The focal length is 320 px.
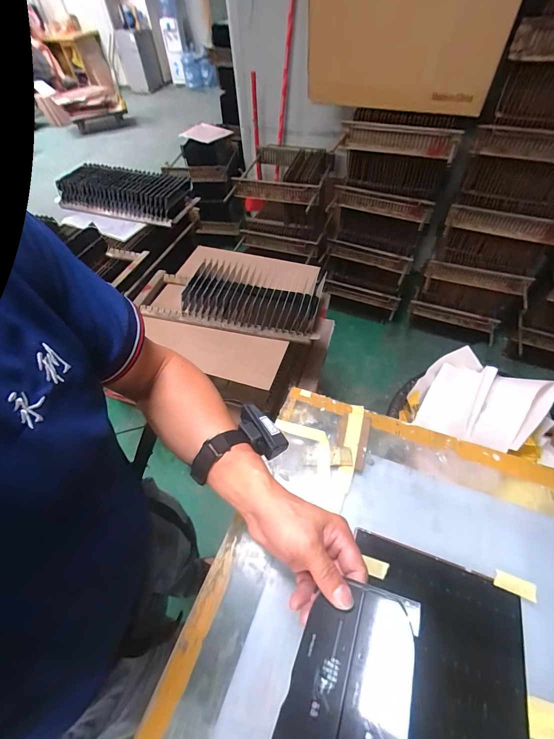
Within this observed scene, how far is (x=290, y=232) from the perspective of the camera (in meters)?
1.66

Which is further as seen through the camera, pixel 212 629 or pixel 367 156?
pixel 367 156

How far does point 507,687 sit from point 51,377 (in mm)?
566

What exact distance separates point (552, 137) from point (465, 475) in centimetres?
126.6

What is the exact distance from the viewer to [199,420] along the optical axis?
37.6 cm

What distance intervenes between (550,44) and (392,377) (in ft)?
4.11

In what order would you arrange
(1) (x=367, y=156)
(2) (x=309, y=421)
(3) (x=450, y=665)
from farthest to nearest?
1. (1) (x=367, y=156)
2. (2) (x=309, y=421)
3. (3) (x=450, y=665)

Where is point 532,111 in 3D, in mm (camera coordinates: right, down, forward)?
(874, -884, 1097)

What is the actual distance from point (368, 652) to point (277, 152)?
1.90m

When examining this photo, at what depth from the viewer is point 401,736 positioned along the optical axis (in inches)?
8.62

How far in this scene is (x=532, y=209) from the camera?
123.6 centimetres

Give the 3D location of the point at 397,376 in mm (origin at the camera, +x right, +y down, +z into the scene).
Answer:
(622, 35, 1652)

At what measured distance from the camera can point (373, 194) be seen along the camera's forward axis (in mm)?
1339

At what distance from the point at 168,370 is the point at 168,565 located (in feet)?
1.23

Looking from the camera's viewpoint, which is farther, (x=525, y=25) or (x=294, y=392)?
(x=525, y=25)

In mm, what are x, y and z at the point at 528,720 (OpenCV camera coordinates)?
(271, 378, 346)

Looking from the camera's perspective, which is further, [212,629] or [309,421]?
[309,421]

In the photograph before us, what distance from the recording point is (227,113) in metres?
1.93

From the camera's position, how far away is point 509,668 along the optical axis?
369 millimetres

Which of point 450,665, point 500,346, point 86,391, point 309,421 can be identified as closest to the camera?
point 86,391

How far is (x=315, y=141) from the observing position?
158.2cm

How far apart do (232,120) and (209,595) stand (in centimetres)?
231.0

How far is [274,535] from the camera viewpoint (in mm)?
305
